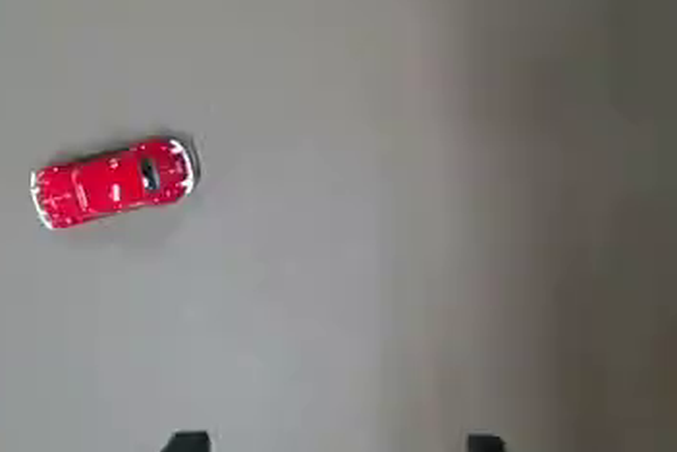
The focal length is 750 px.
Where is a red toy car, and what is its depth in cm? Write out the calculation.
Position in the image: (81, 192)
Endpoints: (35, 202), (191, 163)
Apparent size = sqrt((191 - 35)^2 + (202 - 163)^2) = 161 px
Physical size ≈ 11.3 cm
Depth = focal length * physical size / apparent size = 750 * 11.3 / 161 = 52.6 cm
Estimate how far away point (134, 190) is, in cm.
52.1
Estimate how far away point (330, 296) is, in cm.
56.1
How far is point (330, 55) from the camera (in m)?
0.532
